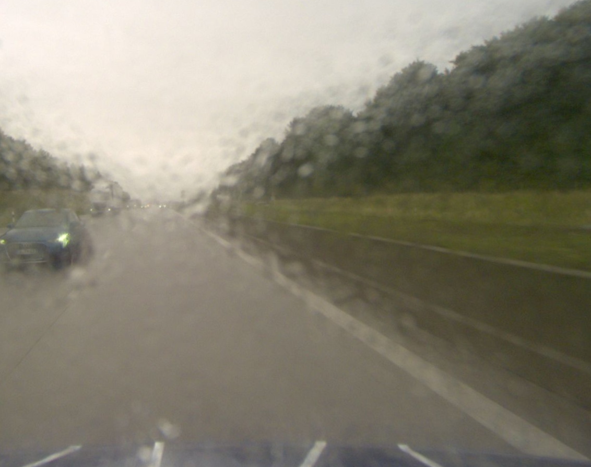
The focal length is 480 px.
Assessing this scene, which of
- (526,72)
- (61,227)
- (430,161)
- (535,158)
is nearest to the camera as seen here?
(61,227)

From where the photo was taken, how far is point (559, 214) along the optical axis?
36757 mm

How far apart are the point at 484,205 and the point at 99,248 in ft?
124

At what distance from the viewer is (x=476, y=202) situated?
155 ft

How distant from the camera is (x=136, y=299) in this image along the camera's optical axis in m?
7.67

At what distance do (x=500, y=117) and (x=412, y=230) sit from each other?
208 ft

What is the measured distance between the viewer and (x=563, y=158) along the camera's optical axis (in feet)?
187

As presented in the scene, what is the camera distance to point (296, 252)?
35.8 ft

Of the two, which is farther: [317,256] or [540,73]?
[540,73]

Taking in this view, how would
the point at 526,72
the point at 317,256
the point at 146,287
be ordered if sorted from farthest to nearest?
the point at 526,72 > the point at 317,256 > the point at 146,287

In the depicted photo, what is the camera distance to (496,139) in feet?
226

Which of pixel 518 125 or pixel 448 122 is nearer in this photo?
pixel 518 125

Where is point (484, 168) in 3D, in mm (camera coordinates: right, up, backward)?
(22655, 8603, -70992)

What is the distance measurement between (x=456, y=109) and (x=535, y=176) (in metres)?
25.9

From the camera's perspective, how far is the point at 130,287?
8785 mm

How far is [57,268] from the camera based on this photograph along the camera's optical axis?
36.4 feet

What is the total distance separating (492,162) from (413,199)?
13.1 metres

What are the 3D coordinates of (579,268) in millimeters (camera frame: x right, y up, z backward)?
(2642, -317, -5795)

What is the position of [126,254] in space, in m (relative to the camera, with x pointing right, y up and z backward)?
(-5.33, -0.69, -14.01)

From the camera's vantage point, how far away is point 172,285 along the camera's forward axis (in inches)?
355

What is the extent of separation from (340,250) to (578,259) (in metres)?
3.21

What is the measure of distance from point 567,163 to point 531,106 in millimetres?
11653

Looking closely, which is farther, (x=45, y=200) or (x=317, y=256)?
(x=45, y=200)
